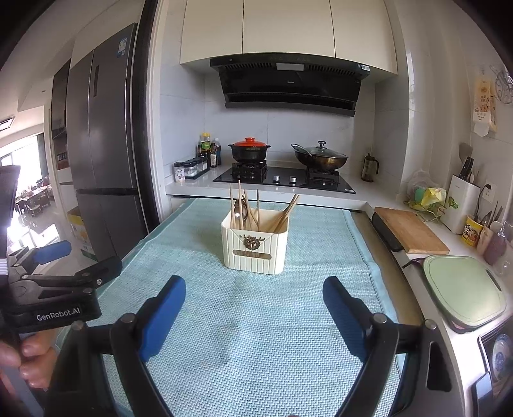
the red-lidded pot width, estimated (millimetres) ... 205
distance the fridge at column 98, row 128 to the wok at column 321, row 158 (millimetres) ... 1344
